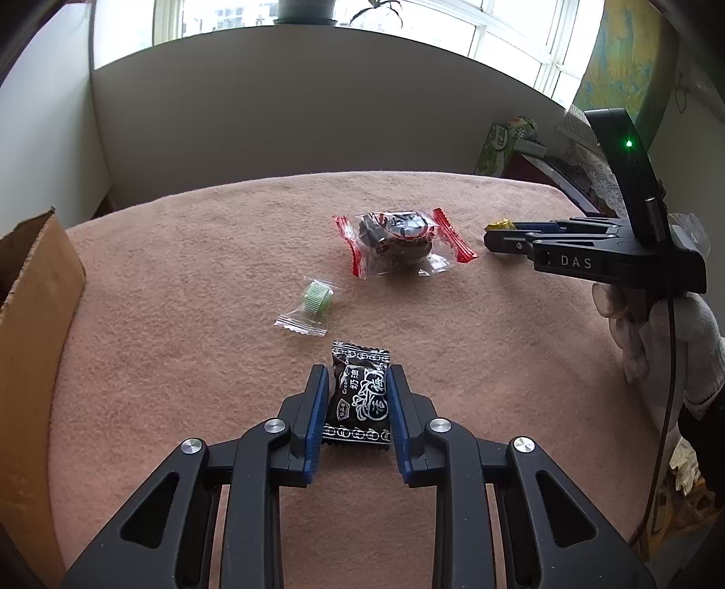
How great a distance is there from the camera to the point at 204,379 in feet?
0.39

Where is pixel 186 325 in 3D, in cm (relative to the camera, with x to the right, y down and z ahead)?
(-9.5, 1.3, 13.4)

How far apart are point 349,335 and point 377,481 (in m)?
0.08

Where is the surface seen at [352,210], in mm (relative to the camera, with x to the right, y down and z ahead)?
(-4, -73, 218)

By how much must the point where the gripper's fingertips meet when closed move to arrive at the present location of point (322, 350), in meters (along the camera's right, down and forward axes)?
(-0.017, -0.010, 0.009)

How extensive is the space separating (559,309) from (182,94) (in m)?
0.73

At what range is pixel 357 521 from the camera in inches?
3.47

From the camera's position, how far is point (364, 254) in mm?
168

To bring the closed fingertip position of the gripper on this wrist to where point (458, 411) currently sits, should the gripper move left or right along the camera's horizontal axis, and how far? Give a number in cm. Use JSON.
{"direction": "right", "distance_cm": 5.1}

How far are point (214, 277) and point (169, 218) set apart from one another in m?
0.09

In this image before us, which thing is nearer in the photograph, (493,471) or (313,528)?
(493,471)

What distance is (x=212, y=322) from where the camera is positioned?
13.8cm

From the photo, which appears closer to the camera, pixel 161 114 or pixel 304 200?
pixel 304 200

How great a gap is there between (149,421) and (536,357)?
0.23 m

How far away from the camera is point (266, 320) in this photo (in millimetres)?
145

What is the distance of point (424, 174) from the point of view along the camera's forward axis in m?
0.28

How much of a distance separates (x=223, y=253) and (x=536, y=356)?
0.719 ft

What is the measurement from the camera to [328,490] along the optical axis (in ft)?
0.31

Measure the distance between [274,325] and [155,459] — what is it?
95 millimetres

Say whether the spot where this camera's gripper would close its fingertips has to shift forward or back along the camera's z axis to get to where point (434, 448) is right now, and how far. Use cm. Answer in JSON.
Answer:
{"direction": "back", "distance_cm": 5.9}

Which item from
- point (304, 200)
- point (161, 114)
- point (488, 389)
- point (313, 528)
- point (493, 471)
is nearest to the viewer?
point (493, 471)

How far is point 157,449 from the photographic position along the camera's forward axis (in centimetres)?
9.0

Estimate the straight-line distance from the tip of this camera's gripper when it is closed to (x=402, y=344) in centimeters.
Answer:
3.2

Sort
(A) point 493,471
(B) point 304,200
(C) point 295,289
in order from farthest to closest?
(B) point 304,200, (C) point 295,289, (A) point 493,471

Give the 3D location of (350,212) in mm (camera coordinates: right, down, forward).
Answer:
(-5, -71, 215)

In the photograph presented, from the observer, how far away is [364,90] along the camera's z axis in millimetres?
534

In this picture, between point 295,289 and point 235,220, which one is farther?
point 235,220
